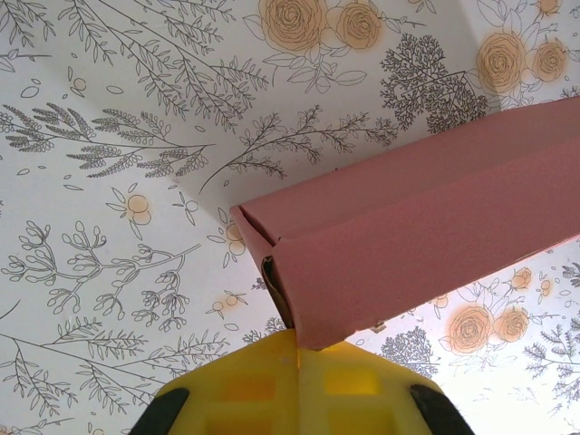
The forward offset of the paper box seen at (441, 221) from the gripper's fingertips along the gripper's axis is 3.5 cm.
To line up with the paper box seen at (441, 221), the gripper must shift right.
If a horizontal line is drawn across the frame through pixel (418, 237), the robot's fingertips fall below it.
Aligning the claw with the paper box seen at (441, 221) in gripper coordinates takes 4.7 cm to the right and 2.0 cm up.
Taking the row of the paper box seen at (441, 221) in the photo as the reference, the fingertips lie below it.
